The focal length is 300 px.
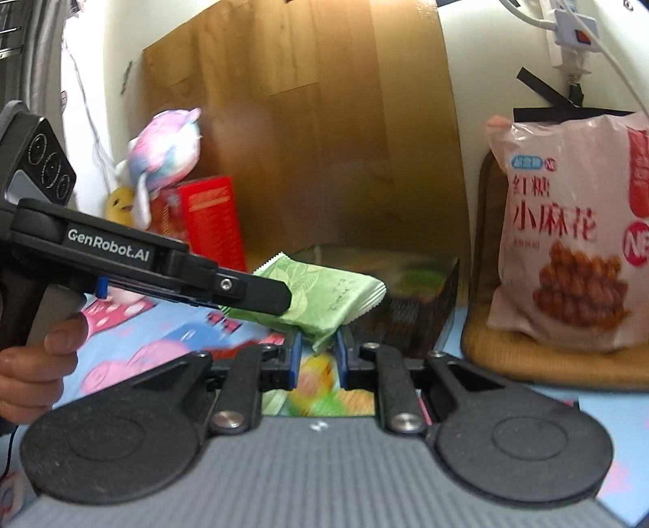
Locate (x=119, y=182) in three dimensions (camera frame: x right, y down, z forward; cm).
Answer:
(-41.0, -16.3, 51.1)

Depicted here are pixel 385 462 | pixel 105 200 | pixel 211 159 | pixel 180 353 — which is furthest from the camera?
pixel 105 200

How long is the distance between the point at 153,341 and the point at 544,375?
466 millimetres

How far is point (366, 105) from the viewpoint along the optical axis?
13.29 inches

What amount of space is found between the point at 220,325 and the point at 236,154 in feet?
0.930

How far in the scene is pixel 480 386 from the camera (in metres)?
0.070

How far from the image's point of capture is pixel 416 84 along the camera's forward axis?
0.296m

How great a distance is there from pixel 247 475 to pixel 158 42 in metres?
0.748

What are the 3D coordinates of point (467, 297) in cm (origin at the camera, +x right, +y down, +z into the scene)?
(20.1, 4.8, 37.1)

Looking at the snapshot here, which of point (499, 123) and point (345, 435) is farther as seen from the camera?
point (499, 123)

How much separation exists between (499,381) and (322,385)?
7.73 inches

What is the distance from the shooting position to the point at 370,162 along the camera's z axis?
368 millimetres

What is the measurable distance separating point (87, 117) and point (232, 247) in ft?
2.215

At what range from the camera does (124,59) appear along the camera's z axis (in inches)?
21.39

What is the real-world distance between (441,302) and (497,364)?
8.5 centimetres

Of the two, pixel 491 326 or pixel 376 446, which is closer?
pixel 376 446

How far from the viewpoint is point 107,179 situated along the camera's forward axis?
2.328 feet

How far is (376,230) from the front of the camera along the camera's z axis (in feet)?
1.359

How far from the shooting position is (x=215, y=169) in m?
0.521

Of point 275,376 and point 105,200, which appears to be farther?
point 105,200

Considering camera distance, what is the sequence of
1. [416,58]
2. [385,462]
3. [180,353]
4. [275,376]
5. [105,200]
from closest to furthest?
[385,462] → [275,376] → [416,58] → [180,353] → [105,200]

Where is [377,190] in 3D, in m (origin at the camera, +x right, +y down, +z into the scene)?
(0.077, -0.093, 0.383)

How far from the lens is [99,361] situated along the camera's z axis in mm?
322
